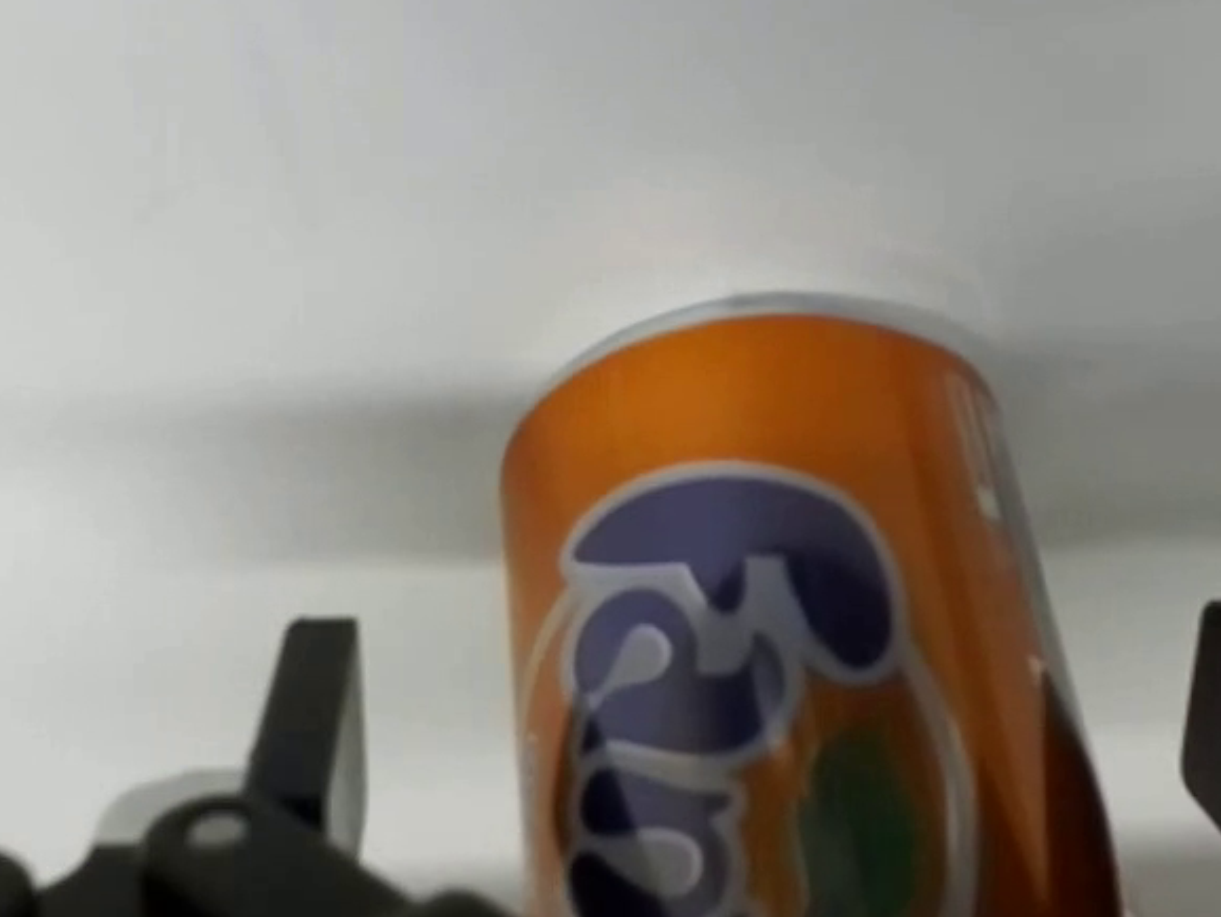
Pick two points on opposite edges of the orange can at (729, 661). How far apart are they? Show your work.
True size: about 5.2 cm
Endpoints: (514, 678), (1056, 637)
Apparent size = sqrt((1056 - 514)^2 + (678 - 637)^2) = 544 px
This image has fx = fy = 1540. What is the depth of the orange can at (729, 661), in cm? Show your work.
Depth = focal length * true size / apparent size = 1540 * 5.2 / 544 = 14.7 cm
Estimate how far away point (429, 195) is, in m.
0.147
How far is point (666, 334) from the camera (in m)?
0.159
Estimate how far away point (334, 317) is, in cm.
16.0
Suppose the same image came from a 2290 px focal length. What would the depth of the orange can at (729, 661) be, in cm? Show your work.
Depth = focal length * true size / apparent size = 2290 * 5.2 / 544 = 21.9 cm
